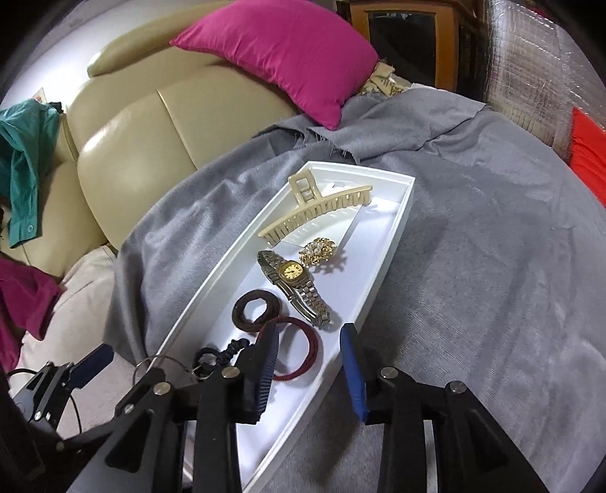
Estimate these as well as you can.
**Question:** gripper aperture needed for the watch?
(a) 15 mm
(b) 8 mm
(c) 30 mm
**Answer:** (c)

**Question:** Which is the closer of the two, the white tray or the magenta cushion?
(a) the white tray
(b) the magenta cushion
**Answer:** (a)

